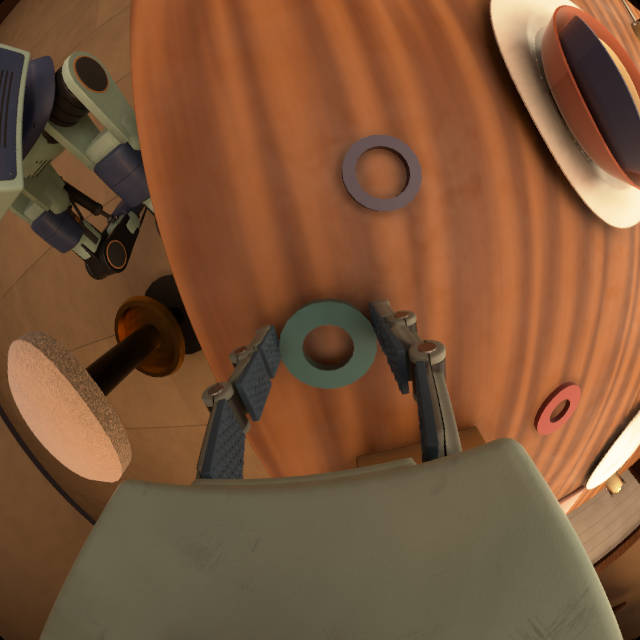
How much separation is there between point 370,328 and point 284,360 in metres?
0.064

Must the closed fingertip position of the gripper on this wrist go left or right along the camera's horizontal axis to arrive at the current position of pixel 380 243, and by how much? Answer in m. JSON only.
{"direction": "right", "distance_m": 0.038}

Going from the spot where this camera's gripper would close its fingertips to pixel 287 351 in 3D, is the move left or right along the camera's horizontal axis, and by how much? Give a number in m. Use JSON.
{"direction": "left", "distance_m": 0.025}

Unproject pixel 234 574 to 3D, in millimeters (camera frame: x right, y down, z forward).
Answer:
(-13, 39, 27)

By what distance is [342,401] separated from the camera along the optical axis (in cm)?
22.2

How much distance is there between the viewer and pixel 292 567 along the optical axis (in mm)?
27

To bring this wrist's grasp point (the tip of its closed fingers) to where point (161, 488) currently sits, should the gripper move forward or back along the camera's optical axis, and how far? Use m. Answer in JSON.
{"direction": "back", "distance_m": 0.125}

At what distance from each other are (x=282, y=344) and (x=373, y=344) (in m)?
0.063

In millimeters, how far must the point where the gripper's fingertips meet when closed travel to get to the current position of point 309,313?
21

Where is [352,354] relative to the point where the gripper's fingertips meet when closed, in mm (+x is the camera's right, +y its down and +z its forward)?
(20, 11, 18)

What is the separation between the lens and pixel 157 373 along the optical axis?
0.855 m

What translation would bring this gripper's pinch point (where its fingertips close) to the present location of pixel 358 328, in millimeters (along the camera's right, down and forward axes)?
(23, -8, 10)

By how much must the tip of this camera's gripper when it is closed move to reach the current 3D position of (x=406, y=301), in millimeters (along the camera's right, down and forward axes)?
(60, -27, 19)

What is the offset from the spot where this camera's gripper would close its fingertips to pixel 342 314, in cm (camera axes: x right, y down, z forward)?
(1.2, -1.7, 0.6)

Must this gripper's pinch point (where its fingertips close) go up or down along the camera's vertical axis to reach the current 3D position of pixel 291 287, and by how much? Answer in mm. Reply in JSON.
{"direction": "up", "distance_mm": 36}

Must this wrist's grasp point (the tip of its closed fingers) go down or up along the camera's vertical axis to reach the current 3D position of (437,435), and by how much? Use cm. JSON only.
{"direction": "down", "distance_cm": 1.8}

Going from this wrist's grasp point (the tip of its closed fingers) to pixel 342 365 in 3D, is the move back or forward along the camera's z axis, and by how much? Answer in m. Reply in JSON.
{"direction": "forward", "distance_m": 0.023}

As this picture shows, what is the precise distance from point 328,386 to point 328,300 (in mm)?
66

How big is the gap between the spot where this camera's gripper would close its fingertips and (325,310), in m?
0.020

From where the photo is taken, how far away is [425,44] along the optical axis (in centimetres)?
11.4
